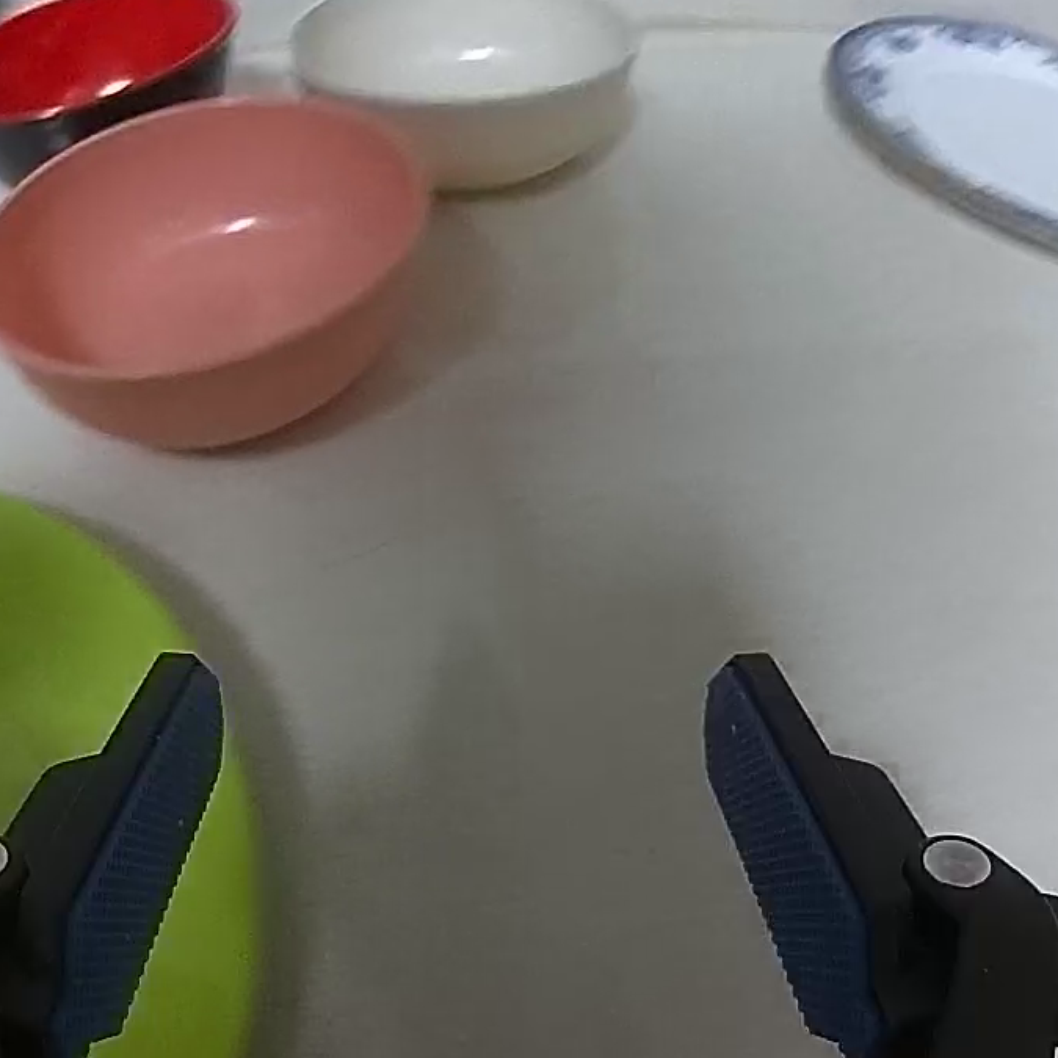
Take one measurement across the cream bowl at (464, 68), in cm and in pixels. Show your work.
Real size ≈ 11.0 cm
Opposite edges: (297, 82), (629, 82)
Size in the image = 629 − 297 = 332 px
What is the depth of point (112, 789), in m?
0.08
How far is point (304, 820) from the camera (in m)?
0.18
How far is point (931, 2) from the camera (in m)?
0.44
